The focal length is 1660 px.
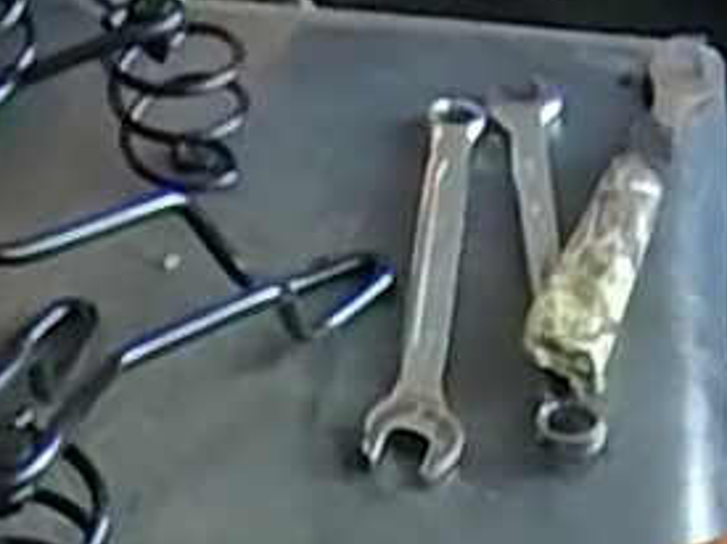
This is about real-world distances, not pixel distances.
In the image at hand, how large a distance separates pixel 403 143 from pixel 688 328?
11.6cm

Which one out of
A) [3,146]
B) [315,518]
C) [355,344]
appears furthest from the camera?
[3,146]

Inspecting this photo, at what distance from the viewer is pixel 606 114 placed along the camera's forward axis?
569 mm

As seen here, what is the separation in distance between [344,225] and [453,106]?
2.49 inches

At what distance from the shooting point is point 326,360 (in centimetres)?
48.5

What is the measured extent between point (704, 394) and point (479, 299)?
73mm

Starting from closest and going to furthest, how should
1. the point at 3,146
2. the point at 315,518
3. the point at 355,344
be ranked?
the point at 315,518 → the point at 355,344 → the point at 3,146

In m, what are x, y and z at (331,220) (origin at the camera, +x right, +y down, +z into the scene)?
(-0.010, -0.016, 0.532)

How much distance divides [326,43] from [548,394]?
0.203m

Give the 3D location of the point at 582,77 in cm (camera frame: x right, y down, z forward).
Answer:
(7.8, -6.9, 58.9)

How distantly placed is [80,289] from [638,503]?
0.602 ft

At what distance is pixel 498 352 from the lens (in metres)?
0.490

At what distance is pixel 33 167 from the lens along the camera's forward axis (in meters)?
0.555

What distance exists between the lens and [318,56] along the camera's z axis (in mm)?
610

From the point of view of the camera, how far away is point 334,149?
1.844 ft

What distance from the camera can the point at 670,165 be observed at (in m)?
0.541

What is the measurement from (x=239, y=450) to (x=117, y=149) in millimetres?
124

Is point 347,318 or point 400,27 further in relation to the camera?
point 400,27

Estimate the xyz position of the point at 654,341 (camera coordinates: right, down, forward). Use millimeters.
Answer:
(86, 21, 490)

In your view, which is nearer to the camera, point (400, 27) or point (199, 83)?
point (199, 83)

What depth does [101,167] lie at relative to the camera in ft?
1.786

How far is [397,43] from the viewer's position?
0.605 m
